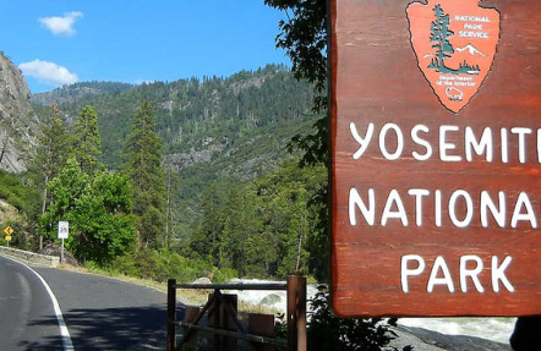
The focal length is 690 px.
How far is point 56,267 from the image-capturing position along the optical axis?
4492cm

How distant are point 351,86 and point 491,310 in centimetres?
114

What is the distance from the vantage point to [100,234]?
192 ft

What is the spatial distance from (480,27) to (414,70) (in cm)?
38

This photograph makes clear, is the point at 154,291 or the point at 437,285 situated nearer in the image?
the point at 437,285

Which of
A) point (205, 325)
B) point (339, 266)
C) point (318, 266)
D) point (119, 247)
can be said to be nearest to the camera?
point (339, 266)

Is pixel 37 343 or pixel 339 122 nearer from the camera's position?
pixel 339 122

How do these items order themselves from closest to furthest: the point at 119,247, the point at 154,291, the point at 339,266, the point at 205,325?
the point at 339,266 → the point at 205,325 → the point at 154,291 → the point at 119,247

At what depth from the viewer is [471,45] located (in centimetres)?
309

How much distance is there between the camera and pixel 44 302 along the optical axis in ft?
68.9

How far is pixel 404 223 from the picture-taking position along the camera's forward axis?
297 centimetres

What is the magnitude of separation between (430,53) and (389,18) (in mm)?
232

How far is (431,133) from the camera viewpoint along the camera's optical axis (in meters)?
3.01

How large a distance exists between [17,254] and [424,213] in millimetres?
59751

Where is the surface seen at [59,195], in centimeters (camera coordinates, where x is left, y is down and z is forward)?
(1861, 174, 6029)

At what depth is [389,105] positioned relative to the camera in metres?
2.98

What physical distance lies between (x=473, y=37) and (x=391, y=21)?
39 cm

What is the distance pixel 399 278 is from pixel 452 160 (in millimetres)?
565

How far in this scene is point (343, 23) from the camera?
2.99 m

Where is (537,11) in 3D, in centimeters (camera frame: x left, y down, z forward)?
(-120, -74, 316)

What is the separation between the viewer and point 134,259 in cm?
6880

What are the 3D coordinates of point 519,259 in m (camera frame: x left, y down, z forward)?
(-1.10, 0.37, 3.04)

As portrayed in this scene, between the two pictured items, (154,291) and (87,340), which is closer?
(87,340)
